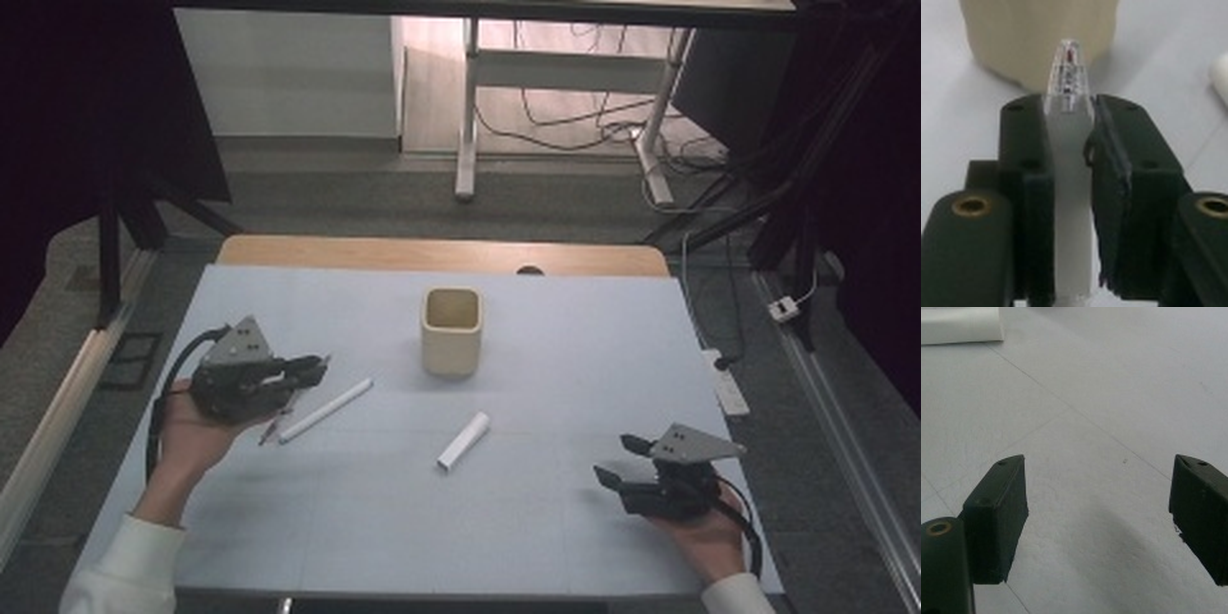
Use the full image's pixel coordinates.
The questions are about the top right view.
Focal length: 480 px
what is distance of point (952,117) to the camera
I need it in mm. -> That's 301 millimeters.
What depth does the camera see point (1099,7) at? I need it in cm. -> 28.7 centimeters from the camera.
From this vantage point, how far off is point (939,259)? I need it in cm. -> Roughly 6.7 centimeters from the viewpoint.
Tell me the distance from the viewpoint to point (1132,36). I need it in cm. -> 35.0 centimeters from the camera.
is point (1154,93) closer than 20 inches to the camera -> yes
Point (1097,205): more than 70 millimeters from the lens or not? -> yes
